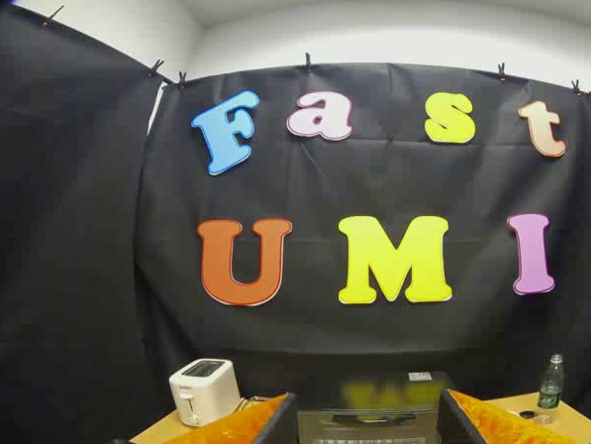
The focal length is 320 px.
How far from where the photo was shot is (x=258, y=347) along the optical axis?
35.67 inches

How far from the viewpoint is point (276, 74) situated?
1.176m

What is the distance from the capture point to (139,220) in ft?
3.478

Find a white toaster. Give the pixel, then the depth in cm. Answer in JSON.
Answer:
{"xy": [203, 388], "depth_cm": 62.4}

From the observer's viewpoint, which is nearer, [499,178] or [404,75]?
[499,178]

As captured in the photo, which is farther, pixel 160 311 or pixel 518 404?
pixel 160 311

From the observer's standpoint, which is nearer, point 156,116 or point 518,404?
point 518,404

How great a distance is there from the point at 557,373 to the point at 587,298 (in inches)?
18.06

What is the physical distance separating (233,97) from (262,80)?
0.457 feet

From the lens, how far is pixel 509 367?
0.718m

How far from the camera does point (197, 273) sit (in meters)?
1.020

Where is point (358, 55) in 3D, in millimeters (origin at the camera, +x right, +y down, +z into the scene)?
(230, -869, 1249)

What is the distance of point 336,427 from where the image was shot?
43.6 centimetres

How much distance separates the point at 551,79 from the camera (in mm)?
928

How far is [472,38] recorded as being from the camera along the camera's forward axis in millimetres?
1169

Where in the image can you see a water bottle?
[550,386]

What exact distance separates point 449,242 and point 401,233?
15.4cm

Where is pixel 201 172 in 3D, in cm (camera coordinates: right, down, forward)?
(-35.2, -20.7, 112.6)

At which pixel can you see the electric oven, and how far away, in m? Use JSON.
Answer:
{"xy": [369, 431], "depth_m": 0.425}

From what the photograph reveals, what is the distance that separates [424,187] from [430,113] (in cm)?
33.8
